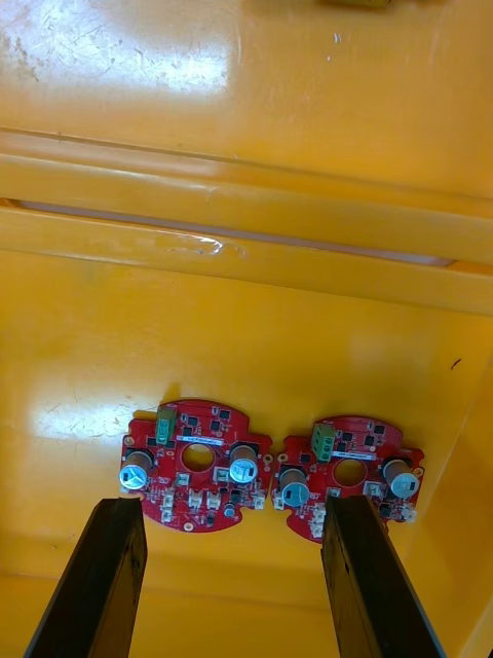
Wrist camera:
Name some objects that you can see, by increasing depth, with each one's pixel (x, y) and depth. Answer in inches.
- red circuit board: [373, 442]; 9.5 in
- red circuit board: [176, 497]; 9.8 in

